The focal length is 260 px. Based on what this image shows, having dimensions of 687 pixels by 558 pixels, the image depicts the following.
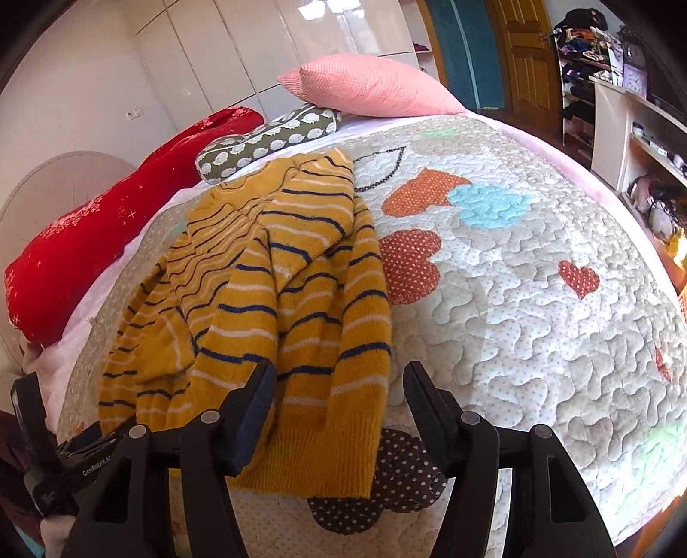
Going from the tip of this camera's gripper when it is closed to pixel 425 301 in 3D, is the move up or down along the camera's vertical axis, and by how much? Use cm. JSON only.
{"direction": "up", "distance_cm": 3.2}

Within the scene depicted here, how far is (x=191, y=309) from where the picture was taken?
23.3 centimetres

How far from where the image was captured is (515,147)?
0.982 ft

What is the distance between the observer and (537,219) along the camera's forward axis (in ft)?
0.657

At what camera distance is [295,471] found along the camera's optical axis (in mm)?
120

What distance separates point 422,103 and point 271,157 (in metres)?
0.405

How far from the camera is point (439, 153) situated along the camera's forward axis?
334 mm

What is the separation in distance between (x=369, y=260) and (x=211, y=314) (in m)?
0.147

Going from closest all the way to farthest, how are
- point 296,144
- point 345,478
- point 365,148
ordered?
1. point 345,478
2. point 365,148
3. point 296,144

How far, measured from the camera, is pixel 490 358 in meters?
0.144

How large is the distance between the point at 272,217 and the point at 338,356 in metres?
0.194

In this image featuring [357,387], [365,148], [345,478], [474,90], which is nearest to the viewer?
[345,478]

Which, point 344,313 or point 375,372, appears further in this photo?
point 344,313

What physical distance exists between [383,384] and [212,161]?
0.700 meters

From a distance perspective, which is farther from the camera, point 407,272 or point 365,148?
point 365,148

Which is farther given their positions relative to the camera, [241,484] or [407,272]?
[407,272]

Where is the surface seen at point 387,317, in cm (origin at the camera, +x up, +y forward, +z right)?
(-1.4, 16.3, 3.1)

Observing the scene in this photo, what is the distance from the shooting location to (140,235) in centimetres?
59.0

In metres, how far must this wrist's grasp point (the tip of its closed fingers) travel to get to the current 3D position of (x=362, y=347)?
0.026

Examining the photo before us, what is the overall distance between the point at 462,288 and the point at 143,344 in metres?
0.317

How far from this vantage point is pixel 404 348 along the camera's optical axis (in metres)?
0.170

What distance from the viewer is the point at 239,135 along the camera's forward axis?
644 mm

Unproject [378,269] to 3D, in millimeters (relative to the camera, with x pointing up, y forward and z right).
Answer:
(20, 194, 30)

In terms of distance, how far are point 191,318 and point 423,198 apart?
10.96 inches

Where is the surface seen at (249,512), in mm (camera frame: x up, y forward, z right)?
(-137, 118, -56)

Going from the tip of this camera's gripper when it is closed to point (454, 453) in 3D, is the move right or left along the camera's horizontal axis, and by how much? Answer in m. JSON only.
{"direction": "right", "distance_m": 0.032}

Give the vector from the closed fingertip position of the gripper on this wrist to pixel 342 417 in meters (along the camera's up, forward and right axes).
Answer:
(-0.027, -0.002, 0.001)
